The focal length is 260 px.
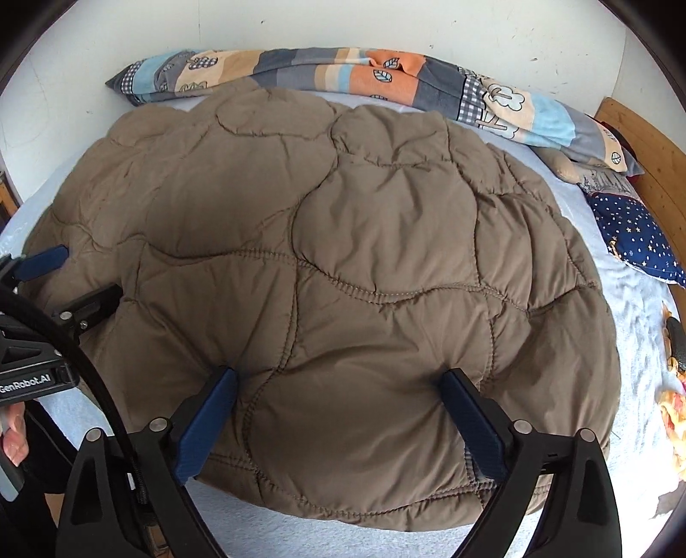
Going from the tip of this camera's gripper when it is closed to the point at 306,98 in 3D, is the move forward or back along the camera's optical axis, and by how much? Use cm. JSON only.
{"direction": "forward", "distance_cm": 3.8}

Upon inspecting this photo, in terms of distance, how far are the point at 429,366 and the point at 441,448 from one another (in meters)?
0.031

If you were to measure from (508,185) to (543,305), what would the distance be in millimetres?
101

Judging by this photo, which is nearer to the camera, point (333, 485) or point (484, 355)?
point (333, 485)

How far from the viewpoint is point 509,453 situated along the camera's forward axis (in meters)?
0.053

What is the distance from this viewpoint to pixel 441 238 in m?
0.108

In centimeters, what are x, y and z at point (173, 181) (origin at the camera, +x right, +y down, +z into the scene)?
(-8.8, -6.0, 11.0)

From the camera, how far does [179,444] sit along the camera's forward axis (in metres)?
0.055

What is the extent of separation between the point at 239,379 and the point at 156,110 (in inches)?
11.79

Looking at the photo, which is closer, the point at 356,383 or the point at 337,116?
the point at 356,383

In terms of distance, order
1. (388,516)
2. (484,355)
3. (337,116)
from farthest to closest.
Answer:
(337,116)
(484,355)
(388,516)

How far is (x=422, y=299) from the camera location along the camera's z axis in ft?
0.315

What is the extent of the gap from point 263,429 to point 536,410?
11.0cm

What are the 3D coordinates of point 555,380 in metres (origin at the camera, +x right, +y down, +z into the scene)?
(0.098, 0.038, 0.084)

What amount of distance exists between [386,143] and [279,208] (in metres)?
0.095

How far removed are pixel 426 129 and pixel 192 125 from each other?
171mm

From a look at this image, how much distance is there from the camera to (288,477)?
7.5cm

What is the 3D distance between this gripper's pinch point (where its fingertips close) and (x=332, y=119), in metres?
0.173

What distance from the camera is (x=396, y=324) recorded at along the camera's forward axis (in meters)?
0.092

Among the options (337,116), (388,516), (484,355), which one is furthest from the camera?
(337,116)

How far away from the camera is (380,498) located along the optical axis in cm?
7.0

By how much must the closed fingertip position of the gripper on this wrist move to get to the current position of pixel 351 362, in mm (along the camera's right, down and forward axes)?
(3, -14, -42)

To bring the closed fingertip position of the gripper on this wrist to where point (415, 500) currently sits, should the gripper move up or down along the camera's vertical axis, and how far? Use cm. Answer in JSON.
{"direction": "down", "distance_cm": 3.7}

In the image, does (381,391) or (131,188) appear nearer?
(381,391)

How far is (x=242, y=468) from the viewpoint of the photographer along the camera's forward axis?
0.080 metres

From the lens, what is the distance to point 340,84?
0.512 m

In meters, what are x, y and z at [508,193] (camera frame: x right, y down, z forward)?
(0.121, -0.073, 0.150)
